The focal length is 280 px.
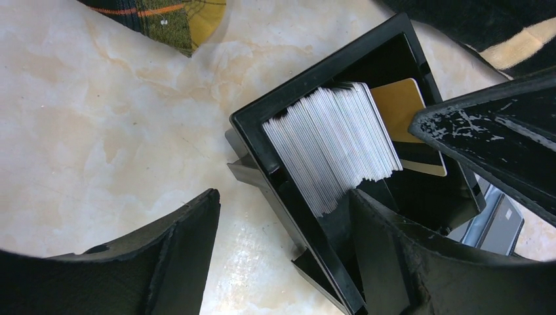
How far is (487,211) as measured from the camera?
0.991ft

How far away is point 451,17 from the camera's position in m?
0.240

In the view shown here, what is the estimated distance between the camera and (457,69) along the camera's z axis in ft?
0.960

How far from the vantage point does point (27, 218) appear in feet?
0.507

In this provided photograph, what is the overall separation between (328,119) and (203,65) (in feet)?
0.332

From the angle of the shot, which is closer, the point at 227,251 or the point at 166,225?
the point at 166,225

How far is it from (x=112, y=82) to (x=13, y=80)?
0.046 m

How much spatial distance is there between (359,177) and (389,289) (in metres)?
0.065

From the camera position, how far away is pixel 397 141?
17.6 centimetres

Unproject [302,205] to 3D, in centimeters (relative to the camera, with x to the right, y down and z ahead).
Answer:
(0.9, 2.3, 13.5)

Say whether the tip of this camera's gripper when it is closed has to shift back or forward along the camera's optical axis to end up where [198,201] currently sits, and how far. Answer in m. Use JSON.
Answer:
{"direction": "back", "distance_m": 0.030}

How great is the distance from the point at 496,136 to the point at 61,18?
0.229 meters

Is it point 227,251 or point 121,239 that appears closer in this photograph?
point 121,239

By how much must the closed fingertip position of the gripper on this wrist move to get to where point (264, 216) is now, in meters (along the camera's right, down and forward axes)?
(-0.014, 0.024, 0.062)

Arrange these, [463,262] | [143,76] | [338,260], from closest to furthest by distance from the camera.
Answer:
[463,262]
[338,260]
[143,76]

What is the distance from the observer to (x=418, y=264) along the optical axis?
0.072 meters

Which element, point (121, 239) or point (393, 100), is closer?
point (121, 239)

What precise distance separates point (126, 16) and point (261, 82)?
0.099m

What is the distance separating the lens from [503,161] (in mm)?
118

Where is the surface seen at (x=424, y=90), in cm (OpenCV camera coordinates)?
(8.6, -4.1, 17.0)

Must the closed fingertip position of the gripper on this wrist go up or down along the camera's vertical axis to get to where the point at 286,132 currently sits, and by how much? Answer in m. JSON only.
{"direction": "up", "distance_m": 0.031}

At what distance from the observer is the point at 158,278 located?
0.252ft

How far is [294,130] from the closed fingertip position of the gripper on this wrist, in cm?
3.7

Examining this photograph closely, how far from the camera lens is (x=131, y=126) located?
0.174 metres

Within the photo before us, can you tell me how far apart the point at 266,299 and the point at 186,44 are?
184mm

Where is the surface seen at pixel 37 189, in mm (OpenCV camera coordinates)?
(-136, 18, 156)

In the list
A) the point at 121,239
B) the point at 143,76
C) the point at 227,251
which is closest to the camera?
the point at 121,239
